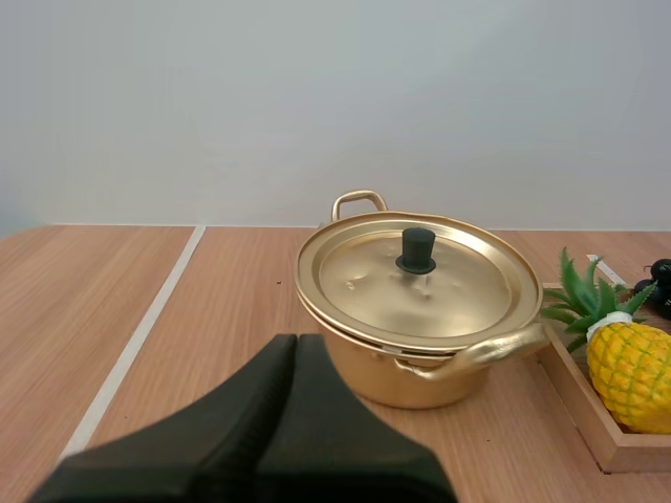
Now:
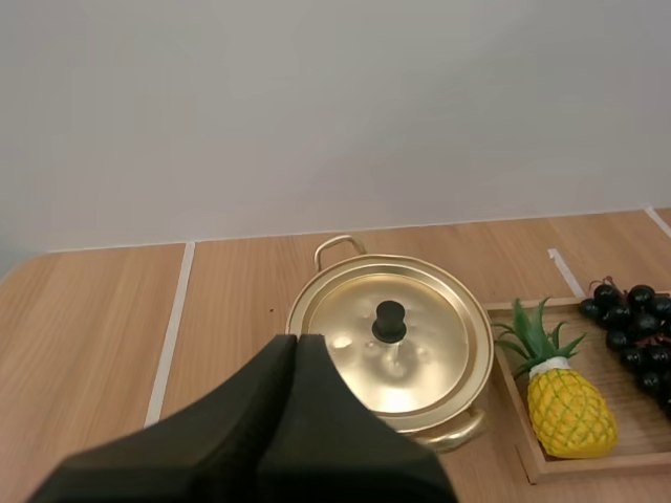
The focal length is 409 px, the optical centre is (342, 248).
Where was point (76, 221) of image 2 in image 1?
[89, 189]
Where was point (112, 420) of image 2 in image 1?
[73, 366]
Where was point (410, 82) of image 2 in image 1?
[440, 56]
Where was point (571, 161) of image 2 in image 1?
[605, 164]
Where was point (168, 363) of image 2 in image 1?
[153, 319]
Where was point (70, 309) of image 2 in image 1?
[60, 269]
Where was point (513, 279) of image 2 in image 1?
[550, 275]
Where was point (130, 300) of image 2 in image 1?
[126, 265]
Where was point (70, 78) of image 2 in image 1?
[117, 24]
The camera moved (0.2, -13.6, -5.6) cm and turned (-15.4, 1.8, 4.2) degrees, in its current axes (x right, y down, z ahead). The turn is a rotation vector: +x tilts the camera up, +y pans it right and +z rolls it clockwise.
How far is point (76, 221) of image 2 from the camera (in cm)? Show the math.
Match in image 1: (89, 189)
Lens distortion: small
Corrected for the turn = (89, 189) rotated by (15.4, -1.8, -4.2) degrees = (43, 89)
Disparity in y = 89 - 221 = -132 px
Pixels from centre = 89 - 248 = -159 px
Depth = (focal length × move down - pixels from centre × move ahead) / disparity = (409 × (-13.6) - (-159) × (-5.6)) / (-132) = (-5562.4 - 890.4) / (-132) = -6452.8 / (-132) = 48.9 cm
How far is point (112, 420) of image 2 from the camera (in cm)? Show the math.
Match in image 1: (73, 366)
Lens distortion: small
Corrected for the turn = (73, 366) rotated by (15.4, -1.8, -4.2) degrees = (72, 273)
Disparity in y = 273 - 420 = -147 px
Pixels from centre = 273 - 248 = 25 px
Depth = (focal length × move down - pixels from centre × move ahead) / disparity = (409 × (-13.6) - 25 × (-5.6)) / (-147) = (-5562.4 - (-140)) / (-147) = -5422.4 / (-147) = 36.9 cm
